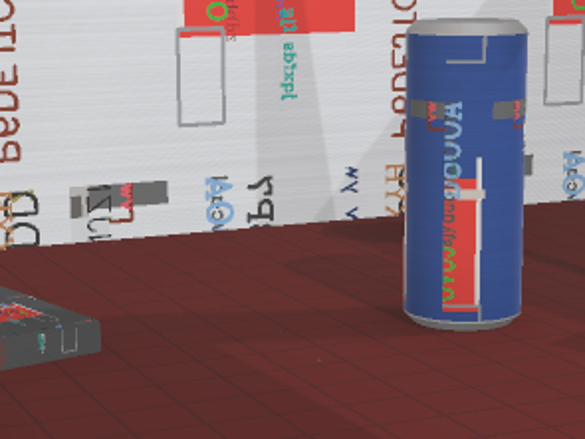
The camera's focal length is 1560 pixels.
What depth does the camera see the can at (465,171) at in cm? 67.2cm.
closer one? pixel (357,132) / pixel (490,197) Pixel (490,197).
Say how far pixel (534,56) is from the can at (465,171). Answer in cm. 46.3cm.
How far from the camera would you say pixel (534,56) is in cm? 111.5cm.
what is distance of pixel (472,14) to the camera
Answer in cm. 108.9cm.
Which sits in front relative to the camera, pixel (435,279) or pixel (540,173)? Pixel (435,279).
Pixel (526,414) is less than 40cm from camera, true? Nope.
